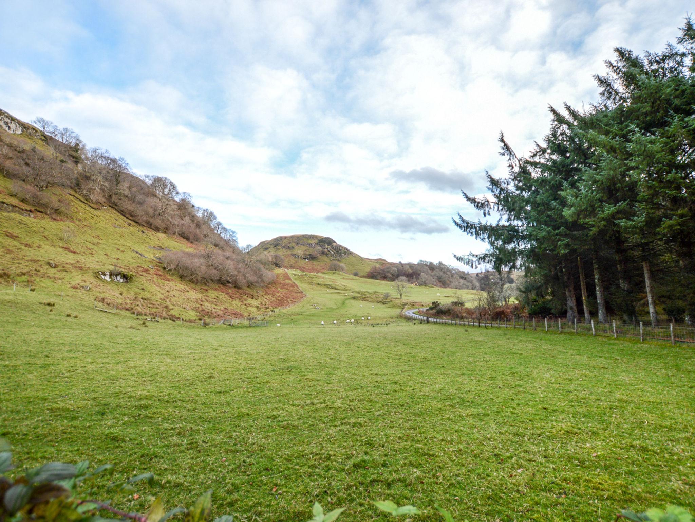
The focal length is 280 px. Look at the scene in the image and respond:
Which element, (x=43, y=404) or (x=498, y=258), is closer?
(x=43, y=404)

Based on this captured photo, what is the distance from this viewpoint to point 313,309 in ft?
152

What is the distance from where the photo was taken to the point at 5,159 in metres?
50.2

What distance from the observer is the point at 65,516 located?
34.3 inches

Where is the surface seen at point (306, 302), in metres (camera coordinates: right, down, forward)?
(-7.89, 7.89, 53.44)

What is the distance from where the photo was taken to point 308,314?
139 ft

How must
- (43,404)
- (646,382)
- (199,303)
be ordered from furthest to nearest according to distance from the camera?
(199,303) → (646,382) → (43,404)

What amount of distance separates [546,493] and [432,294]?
78.7m

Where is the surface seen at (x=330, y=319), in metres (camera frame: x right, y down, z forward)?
(-2.35, 8.14, 39.06)

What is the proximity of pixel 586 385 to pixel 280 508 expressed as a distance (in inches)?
383

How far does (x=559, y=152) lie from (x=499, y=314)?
49.1 ft

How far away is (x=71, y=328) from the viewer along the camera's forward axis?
16.5 meters

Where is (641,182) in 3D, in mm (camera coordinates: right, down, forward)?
(14273, -3801, 13578)

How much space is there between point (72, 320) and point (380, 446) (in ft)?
74.3

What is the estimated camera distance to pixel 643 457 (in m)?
5.09

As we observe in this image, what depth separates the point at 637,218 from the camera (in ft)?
45.1

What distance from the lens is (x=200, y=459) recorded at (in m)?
5.11

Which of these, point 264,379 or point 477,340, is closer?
point 264,379

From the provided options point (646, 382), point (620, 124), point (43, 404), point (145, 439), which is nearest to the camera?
point (145, 439)

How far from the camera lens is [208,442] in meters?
5.71

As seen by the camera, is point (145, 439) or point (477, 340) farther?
point (477, 340)

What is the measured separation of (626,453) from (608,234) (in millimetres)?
16585

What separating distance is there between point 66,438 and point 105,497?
10.5ft
